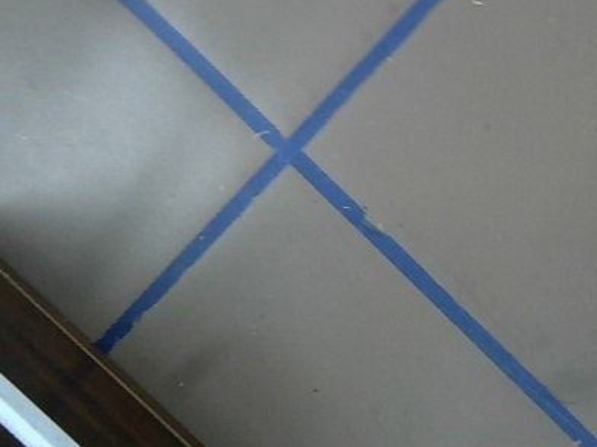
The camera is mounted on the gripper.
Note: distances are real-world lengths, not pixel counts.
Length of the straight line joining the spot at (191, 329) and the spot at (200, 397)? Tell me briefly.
Roughly 1.6 inches.
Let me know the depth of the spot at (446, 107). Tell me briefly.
Roughly 15.0 inches.
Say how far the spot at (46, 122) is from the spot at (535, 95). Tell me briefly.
Somewhere around 10.5 inches.
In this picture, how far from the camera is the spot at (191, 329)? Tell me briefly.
Close to 15.8 inches.
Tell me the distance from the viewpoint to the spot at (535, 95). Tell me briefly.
Roughly 14.9 inches from the viewpoint.
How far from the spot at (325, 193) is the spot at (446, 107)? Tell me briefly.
Around 3.1 inches.
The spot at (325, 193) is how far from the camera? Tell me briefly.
Somewhere near 15.4 inches.
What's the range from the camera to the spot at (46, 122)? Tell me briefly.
About 15.8 inches from the camera.
